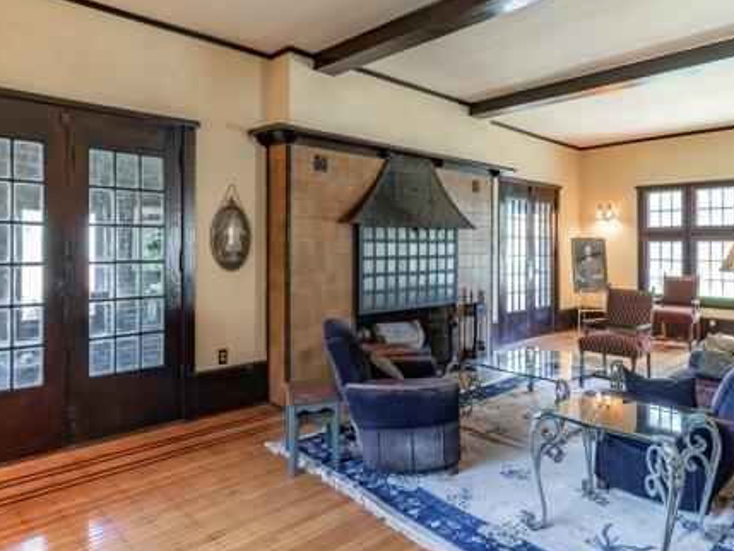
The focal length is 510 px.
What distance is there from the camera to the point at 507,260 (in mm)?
7220

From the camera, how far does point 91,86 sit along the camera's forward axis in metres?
4.05

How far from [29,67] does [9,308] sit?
1.65 metres

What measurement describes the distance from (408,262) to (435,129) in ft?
5.48

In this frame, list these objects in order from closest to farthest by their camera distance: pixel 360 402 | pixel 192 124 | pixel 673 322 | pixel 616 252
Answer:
1. pixel 360 402
2. pixel 192 124
3. pixel 673 322
4. pixel 616 252

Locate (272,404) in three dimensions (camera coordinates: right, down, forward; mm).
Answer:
(-837, 1189, 4920)

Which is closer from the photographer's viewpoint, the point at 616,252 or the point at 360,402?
the point at 360,402

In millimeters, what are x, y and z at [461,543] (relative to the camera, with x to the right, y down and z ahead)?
(479, 1332, 2541)

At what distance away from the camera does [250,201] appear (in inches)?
191

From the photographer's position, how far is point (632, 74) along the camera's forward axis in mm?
4709

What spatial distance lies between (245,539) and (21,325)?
2270 millimetres

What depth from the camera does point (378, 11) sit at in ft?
12.9

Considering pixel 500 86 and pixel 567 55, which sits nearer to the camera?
pixel 567 55

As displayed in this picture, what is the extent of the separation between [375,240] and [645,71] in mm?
3097

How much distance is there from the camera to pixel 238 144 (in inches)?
188

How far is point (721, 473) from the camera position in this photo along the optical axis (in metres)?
2.46

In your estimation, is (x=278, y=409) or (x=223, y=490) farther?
(x=278, y=409)

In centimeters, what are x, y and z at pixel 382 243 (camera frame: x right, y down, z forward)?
(18, -33, 532)

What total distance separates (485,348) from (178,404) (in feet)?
11.5

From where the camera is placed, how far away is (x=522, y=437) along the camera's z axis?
12.5 feet

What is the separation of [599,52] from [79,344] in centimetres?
496

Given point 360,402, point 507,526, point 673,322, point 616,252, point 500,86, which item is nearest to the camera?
point 507,526

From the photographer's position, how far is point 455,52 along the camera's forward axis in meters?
4.69
